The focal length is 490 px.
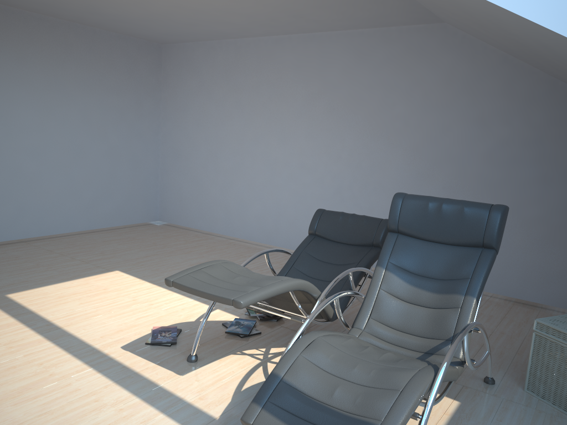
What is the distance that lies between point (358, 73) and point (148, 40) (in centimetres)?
354

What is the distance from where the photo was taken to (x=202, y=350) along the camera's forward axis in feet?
11.9

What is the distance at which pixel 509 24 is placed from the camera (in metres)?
2.89

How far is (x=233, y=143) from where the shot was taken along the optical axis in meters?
7.27

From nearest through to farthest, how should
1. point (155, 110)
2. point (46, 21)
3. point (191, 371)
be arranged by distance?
point (191, 371)
point (46, 21)
point (155, 110)

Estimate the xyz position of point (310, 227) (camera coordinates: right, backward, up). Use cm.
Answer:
(25, -443, -14)

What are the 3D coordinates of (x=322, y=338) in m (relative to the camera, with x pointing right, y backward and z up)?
(0.21, -2.61, -0.67)

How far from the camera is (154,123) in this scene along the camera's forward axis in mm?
8006

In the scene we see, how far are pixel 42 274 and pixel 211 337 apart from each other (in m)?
2.40

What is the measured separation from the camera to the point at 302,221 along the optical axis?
671cm

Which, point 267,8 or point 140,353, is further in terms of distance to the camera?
point 267,8

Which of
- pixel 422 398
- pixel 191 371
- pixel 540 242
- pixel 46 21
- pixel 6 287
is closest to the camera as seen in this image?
pixel 422 398

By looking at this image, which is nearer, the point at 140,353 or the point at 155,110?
the point at 140,353

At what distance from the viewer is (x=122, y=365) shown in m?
3.30

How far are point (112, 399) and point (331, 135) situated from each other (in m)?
4.35

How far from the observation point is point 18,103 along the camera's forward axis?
20.3 feet

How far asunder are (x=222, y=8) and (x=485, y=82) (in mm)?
2943

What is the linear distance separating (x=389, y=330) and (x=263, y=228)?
13.8ft

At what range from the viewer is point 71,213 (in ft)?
23.0

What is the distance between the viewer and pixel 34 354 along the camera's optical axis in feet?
11.1

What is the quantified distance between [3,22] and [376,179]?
193 inches

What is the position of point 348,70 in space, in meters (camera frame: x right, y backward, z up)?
(0.80, -6.12, 1.77)
